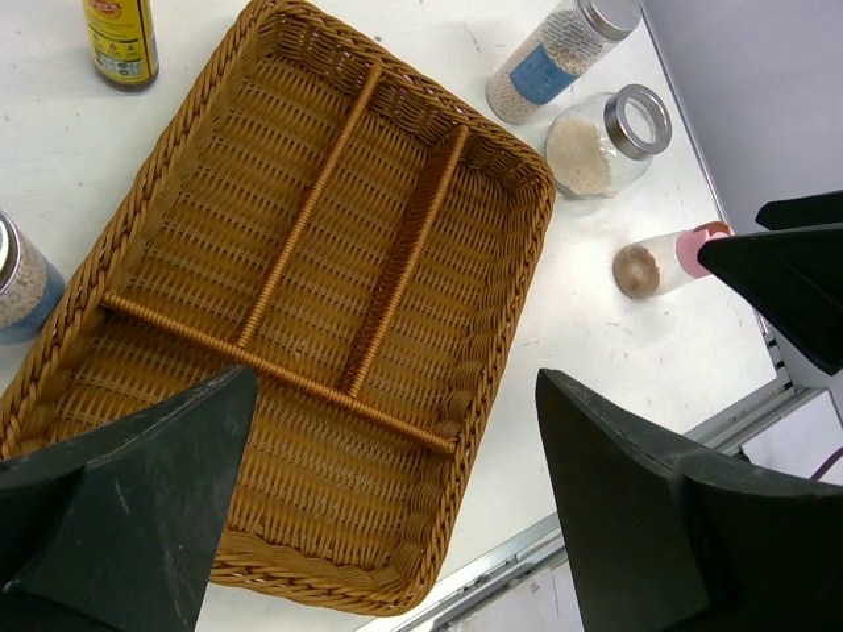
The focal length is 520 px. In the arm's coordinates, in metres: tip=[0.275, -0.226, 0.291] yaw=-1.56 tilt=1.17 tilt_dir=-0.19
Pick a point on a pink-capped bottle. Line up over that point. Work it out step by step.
Pink-capped bottle: pixel (665, 262)
Spot straight below the gripper: (254, 419)
Offset right in the picture ≈ 0.373 m
Offset up in the picture ≈ 0.158 m
Picture right, in the arm's axes = (cos(yaw), sin(yaw)) = (cos(-1.56), sin(-1.56)) = (0.011, -1.000)
Picture up, in the arm's axes = (-sin(yaw), cos(yaw)) = (1.000, 0.011)
Move = offset right × picture right + offset up × picture up = 0.373 × (0.011, -1.000) + 0.158 × (1.000, 0.011) = (0.162, -0.371) m
New position = tip + move = (0.275, -0.226) + (0.162, -0.371) = (0.437, -0.597) m
Length of the move = √(0.162² + (-0.371)²) = 0.405 m
Lined up before the move (within 0.02 m)? 0.405 ≥ 0.02, so no
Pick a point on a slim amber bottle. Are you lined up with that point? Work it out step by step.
Slim amber bottle: pixel (120, 41)
Spot straight below the gripper: (254, 419)
Offset right in the picture ≈ -0.114 m
Offset up in the picture ≈ 0.242 m
Picture right, in the arm's axes = (cos(yaw), sin(yaw)) = (cos(-1.56), sin(-1.56)) = (0.011, -1.000)
Picture up, in the arm's axes = (-sin(yaw), cos(yaw)) = (1.000, 0.011)
Move = offset right × picture right + offset up × picture up = -0.114 × (0.011, -1.000) + 0.242 × (1.000, 0.011) = (0.241, 0.117) m
New position = tip + move = (0.275, -0.226) + (0.241, 0.117) = (0.516, -0.109) m
Length of the move = √(0.241² + 0.117²) = 0.268 m
Lined up (within 0.02 m)? 0.268 ≥ 0.02, so no
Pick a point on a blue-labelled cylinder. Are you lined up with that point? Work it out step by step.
Blue-labelled cylinder: pixel (553, 61)
Spot straight below the gripper: (254, 419)
Offset right in the picture ≈ 0.214 m
Offset up in the picture ≈ 0.308 m
Picture right, in the arm's axes = (cos(yaw), sin(yaw)) = (cos(-1.56), sin(-1.56)) = (0.011, -1.000)
Picture up, in the arm's axes = (-sin(yaw), cos(yaw)) = (1.000, 0.011)
Move = offset right × picture right + offset up × picture up = 0.214 × (0.011, -1.000) + 0.308 × (1.000, 0.011) = (0.310, -0.211) m
New position = tip + move = (0.275, -0.226) + (0.310, -0.211) = (0.585, -0.437) m
Length of the move = √(0.310² + (-0.211)²) = 0.375 m
Lined up (within 0.02 m)? 0.375 ≥ 0.02, so no
